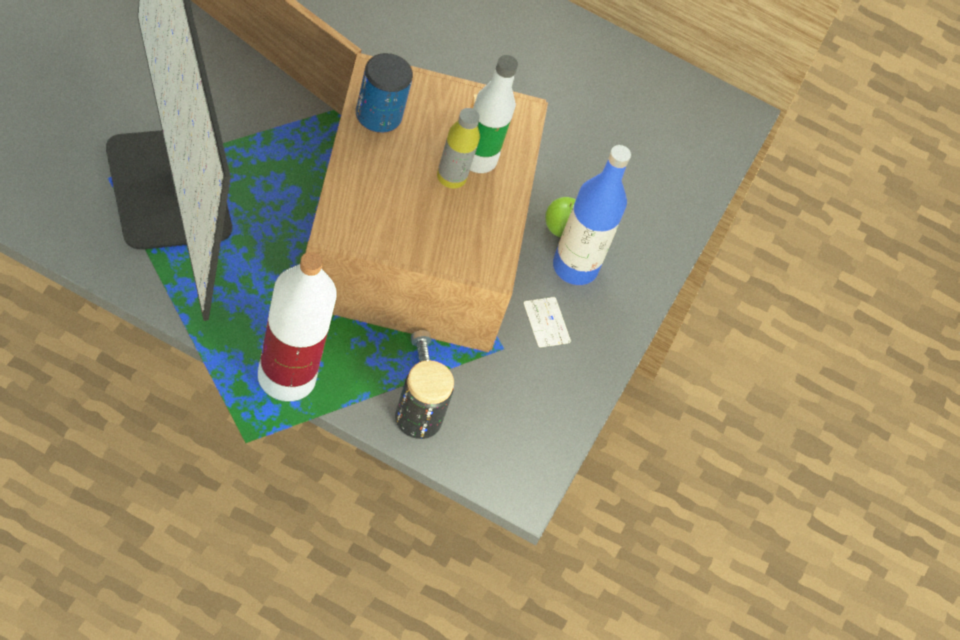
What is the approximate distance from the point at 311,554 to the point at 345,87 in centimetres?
104.5

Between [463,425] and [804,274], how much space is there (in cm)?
163.5

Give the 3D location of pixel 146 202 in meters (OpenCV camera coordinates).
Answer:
(-0.520, -0.183, 3.332)

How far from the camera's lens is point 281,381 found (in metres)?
3.155

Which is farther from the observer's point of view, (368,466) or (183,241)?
(368,466)

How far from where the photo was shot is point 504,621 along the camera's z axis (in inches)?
160.83

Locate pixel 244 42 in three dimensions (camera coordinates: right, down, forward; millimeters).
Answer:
(-392, -462, 3555)

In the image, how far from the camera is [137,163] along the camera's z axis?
3.369 metres

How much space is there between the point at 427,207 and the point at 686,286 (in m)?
1.052

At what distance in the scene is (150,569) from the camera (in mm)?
4005

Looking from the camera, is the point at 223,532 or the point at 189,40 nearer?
the point at 189,40

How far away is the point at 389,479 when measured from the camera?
420.4 cm

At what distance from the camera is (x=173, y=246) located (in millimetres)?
3307

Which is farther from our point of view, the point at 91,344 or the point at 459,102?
the point at 91,344

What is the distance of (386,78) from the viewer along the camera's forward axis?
3217mm

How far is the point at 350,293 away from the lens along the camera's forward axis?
3243 mm

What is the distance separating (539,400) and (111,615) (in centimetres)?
109.6
